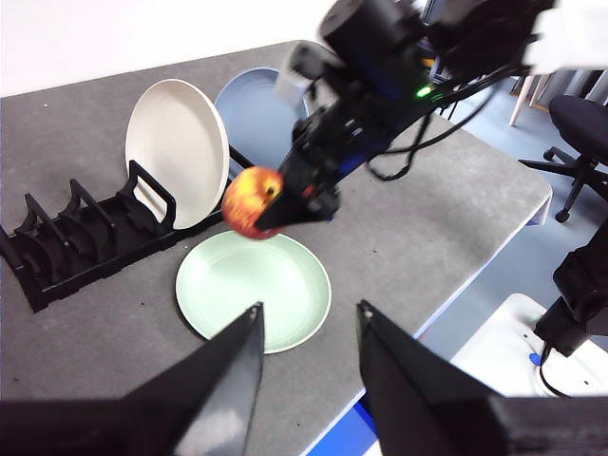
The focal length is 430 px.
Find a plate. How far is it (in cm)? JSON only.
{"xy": [254, 290], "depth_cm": 58.1}
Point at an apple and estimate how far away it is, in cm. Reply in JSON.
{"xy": [252, 201], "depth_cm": 42.6}
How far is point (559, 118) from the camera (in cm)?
198.4
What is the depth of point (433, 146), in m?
0.945
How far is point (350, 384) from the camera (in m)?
0.517
